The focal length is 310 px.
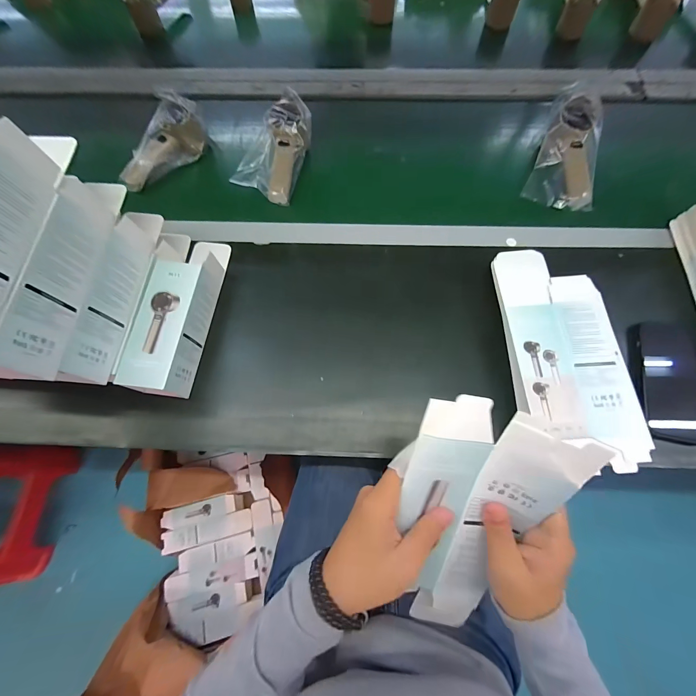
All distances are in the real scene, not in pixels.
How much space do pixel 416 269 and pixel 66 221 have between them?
0.403 meters

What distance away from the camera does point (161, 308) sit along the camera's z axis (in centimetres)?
37.2

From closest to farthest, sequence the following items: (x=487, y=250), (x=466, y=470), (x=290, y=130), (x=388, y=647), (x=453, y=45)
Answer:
(x=466, y=470) < (x=388, y=647) < (x=487, y=250) < (x=290, y=130) < (x=453, y=45)

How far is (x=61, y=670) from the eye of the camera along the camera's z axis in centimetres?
116.8

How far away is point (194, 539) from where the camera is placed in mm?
927

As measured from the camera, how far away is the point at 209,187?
56.0 centimetres

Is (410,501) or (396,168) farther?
(396,168)

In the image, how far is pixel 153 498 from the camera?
0.921m

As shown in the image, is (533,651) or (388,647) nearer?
(533,651)

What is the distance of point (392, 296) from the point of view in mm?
471

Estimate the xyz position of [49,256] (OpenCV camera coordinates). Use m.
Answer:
(-0.264, -0.081, 0.274)

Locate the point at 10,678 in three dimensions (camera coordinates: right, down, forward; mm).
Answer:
(-1136, 1112, 1043)

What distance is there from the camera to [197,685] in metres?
0.269

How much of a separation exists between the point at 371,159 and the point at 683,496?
6.761 feet

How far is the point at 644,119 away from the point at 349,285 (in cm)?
69.0

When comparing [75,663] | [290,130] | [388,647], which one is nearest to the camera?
[388,647]

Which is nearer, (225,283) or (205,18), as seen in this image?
(225,283)

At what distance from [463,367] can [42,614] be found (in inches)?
62.94

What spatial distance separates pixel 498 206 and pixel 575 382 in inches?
12.62

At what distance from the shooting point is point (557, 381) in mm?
358

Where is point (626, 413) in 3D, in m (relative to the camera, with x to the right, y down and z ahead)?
(0.311, 0.073, 0.346)

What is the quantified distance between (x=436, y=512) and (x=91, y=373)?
14.22 inches

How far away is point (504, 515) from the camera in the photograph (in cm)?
24.3
